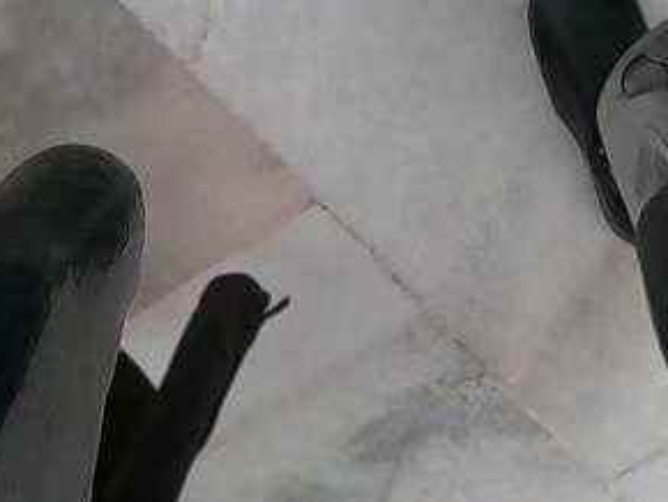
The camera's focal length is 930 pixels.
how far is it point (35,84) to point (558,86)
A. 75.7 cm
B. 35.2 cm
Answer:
B
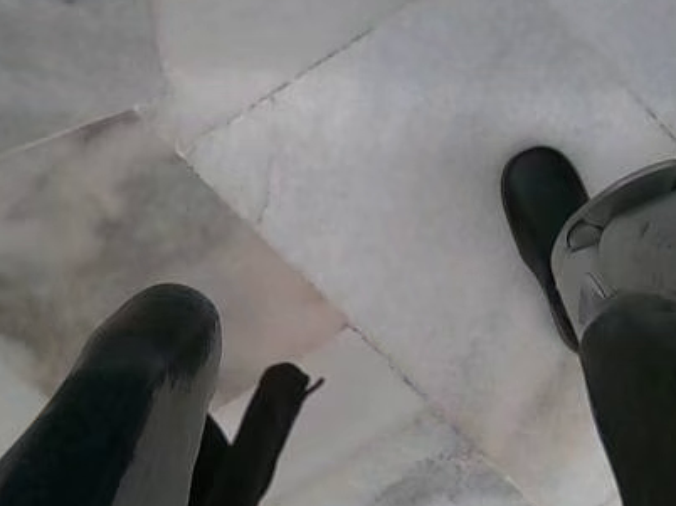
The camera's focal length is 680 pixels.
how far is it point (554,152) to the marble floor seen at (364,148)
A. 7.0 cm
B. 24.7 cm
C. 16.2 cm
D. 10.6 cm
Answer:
C
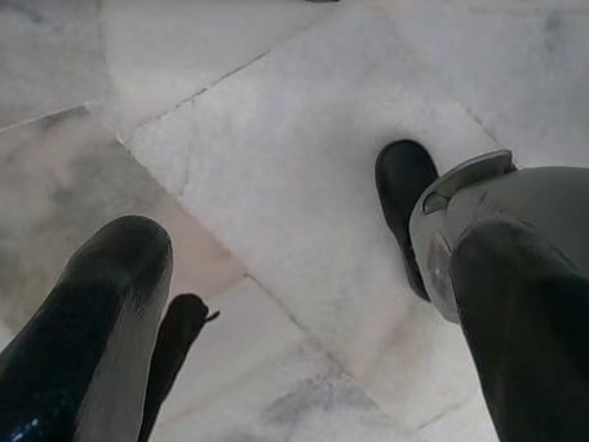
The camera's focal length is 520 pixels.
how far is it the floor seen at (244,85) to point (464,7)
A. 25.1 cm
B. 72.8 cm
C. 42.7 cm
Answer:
A
